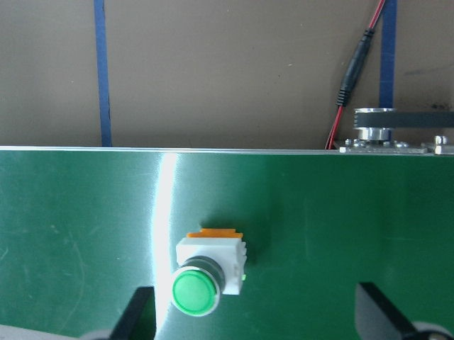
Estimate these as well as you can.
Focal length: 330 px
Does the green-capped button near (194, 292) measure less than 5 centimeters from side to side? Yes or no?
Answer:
yes
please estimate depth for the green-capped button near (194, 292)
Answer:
Roughly 18.7 centimeters.
